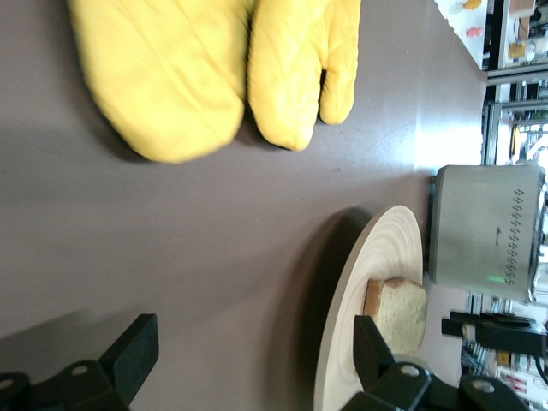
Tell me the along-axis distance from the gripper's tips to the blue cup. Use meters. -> Blue cup not found.
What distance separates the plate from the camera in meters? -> About 0.371 m.
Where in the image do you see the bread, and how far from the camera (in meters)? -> (x=401, y=310), 0.390 m
